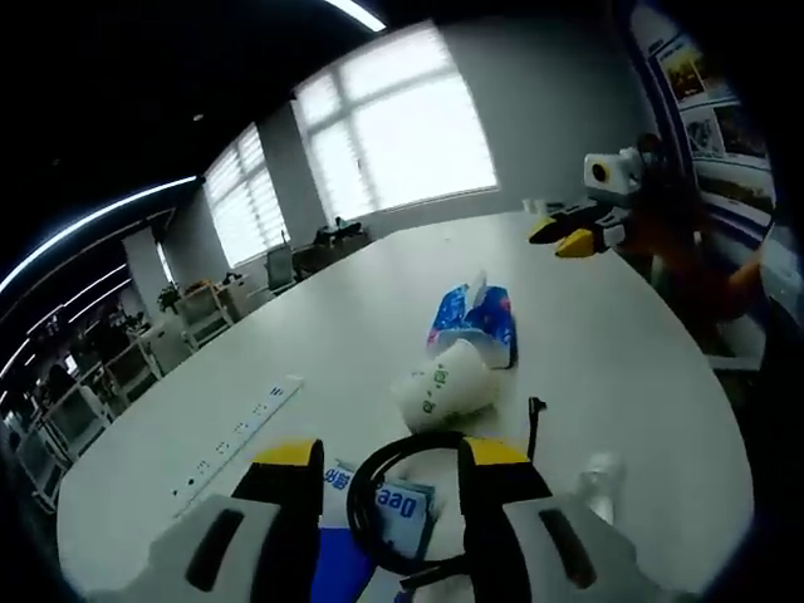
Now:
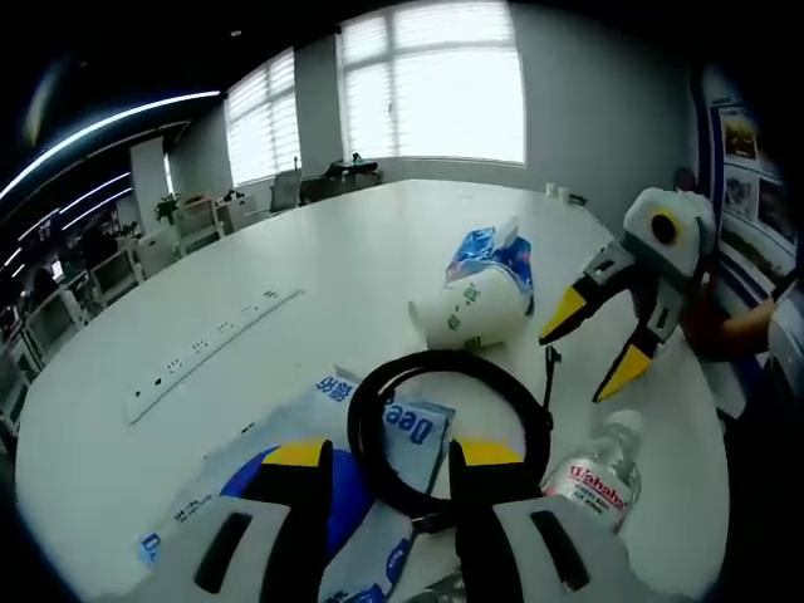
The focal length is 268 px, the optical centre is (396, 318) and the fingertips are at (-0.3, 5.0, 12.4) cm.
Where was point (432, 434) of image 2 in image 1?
[417, 509]
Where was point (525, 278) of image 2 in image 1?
[503, 330]
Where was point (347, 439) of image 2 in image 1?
[348, 520]
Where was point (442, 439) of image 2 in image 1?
[427, 511]
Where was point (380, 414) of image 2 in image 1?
[373, 497]
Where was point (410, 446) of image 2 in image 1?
[400, 520]
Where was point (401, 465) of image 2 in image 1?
[393, 536]
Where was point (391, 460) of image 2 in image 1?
[385, 533]
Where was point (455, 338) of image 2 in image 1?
[434, 418]
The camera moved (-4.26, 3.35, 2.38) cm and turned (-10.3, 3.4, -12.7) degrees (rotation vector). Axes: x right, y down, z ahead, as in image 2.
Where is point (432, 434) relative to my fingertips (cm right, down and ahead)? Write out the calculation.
Same point in image 1: (417, 509)
Lens distortion: too large to triangulate
Estimated depth: about 15.1 cm
Right of the camera: about 2.2 cm
Down from the camera: about 7.1 cm
From the fingertips = (right, down, depth) - fingertips = (2.2, 7.1, 15.1) - (-0.3, 5.0, 12.4) = (2.5, 2.1, 2.7) cm
Is that point where the fingertips would close? no
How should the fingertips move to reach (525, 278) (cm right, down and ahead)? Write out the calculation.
Same point in image 1: (503, 330)
Lens distortion: too large to triangulate
Estimated depth: about 30.0 cm
Right of the camera: about 16.0 cm
Down from the camera: about -4.9 cm
From the fingertips = (right, down, depth) - fingertips = (16.0, -4.9, 30.0) - (-0.3, 5.0, 12.4) = (16.3, -9.9, 17.6) cm
Is that point where the fingertips would close? no
